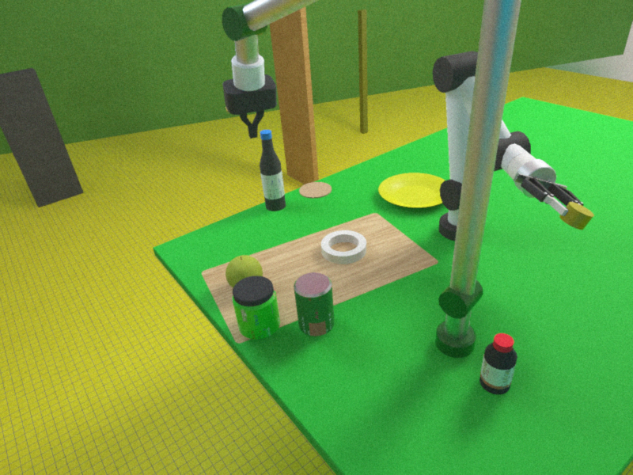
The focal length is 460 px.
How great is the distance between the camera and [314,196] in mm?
1403

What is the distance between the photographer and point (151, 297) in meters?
2.235

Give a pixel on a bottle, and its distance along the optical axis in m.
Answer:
(271,174), 1.290 m

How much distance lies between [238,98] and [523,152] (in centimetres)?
60.1

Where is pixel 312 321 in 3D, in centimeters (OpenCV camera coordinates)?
(-0.7, 16.4, 90.3)

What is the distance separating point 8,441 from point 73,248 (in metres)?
1.238

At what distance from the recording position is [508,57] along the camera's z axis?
0.577 metres

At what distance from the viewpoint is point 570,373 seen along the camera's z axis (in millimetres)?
814

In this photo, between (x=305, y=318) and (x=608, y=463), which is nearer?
(x=608, y=463)

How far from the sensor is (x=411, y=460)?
0.704m

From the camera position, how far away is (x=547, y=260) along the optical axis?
3.540 ft

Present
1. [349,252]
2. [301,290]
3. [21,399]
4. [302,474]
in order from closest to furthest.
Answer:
1. [301,290]
2. [349,252]
3. [302,474]
4. [21,399]

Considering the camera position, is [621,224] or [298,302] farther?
[621,224]

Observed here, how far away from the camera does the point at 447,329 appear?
854mm

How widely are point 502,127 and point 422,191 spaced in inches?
15.15

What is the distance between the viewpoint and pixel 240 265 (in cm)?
102.1

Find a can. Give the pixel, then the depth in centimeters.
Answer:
[314,304], 87.8 centimeters

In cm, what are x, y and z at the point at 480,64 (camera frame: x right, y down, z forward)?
(20.9, -22.0, 59.1)

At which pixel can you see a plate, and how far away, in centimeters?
(412, 190), 139.2 centimeters

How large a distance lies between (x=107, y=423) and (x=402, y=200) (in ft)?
4.268

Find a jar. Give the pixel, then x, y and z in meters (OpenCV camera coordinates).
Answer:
[255,307], at (-0.115, 0.133, 0.885)
